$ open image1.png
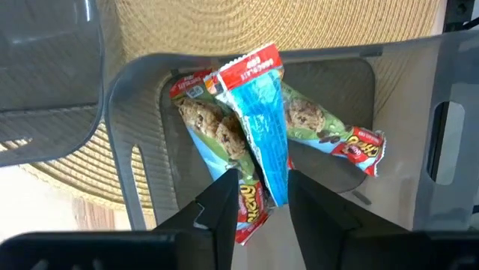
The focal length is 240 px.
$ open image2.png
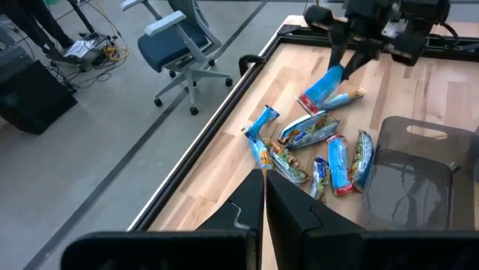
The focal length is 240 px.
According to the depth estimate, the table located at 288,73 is 26.7 in from the camera.
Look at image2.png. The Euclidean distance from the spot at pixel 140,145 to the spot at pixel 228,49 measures 49.6 in.
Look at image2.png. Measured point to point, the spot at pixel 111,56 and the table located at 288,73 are 112.9 in apart.
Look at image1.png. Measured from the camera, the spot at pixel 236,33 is 6.7 in away.
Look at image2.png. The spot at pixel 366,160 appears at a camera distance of 17.3 in.
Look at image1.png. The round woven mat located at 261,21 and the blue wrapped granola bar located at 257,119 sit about 3.3 in from each other.
